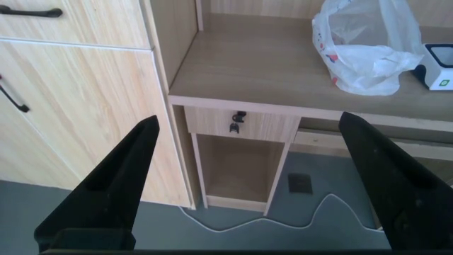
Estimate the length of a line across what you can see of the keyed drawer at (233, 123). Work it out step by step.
True size ≈ 27.2 cm
Opposite edges: (186, 119), (295, 129)
Apparent size = √((295 − 186)² + (129 − 119)²) = 109 px
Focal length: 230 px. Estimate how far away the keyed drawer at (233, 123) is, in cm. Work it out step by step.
Distance = focal length × true size ÷ apparent size = 230 × 27.2 ÷ 109 = 57.4 cm
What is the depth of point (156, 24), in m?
0.43
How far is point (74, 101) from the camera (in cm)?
57.5
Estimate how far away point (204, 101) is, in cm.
52.5
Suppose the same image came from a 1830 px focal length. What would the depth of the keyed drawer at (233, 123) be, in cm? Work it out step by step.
Distance = focal length × true size ÷ apparent size = 1830 × 27.2 ÷ 109 = 456.7 cm
